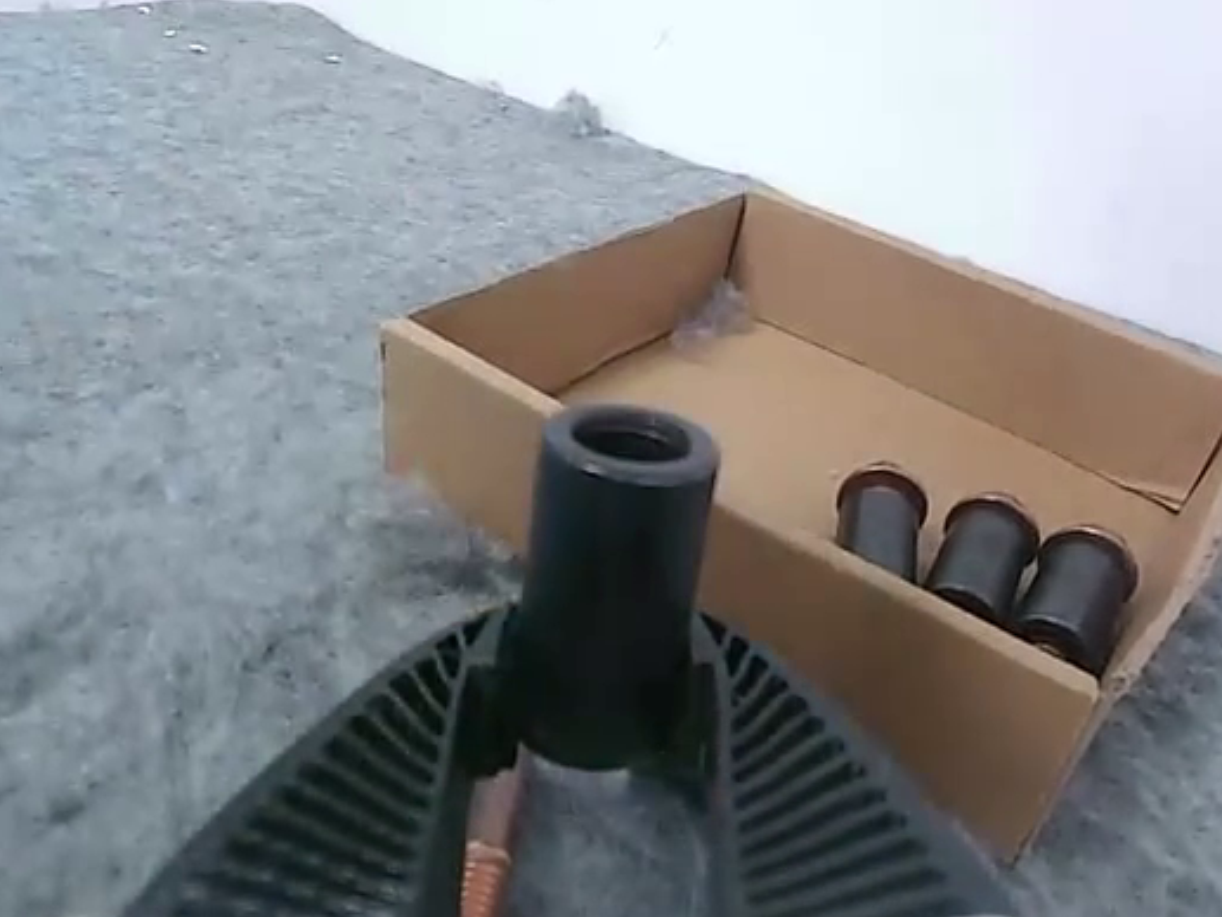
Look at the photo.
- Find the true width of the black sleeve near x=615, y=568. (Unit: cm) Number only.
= 1.7
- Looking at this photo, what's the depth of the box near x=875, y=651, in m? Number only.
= 0.173
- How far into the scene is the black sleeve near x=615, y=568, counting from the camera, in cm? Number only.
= 9.9
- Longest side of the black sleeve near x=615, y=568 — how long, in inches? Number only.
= 1.4
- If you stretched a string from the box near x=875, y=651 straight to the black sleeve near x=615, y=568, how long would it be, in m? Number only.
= 0.087
